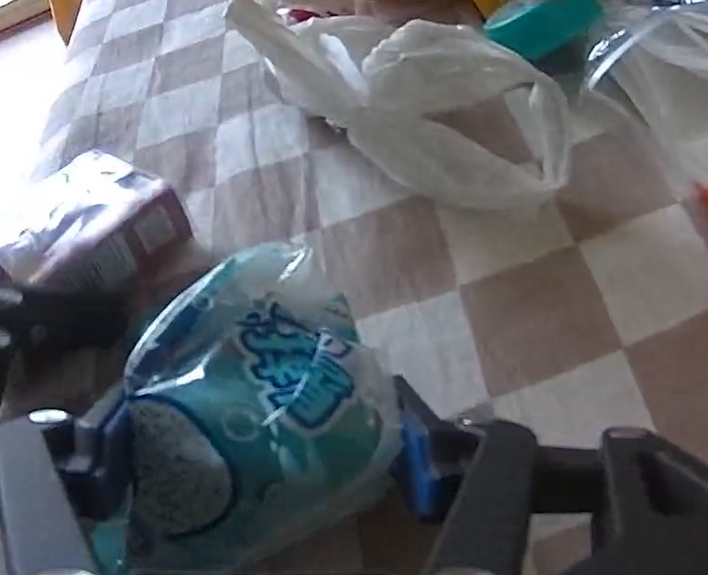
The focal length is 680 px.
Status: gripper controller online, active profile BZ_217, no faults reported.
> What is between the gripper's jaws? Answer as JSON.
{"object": "teal plastic package", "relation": "between", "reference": "gripper jaws"}
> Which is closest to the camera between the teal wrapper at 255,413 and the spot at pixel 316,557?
The teal wrapper at 255,413
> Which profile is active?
The active profile is BZ_217.
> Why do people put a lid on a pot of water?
A lid traps heat so the water boils faster.
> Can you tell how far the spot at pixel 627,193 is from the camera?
Approx. 207 mm
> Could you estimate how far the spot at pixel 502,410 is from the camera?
Approx. 171 mm
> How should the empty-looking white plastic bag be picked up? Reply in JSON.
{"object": "white plastic bag", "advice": "pinch one of its handles and lift gently, since it is thin and floppy"}
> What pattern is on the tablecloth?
Brown and off-white checks
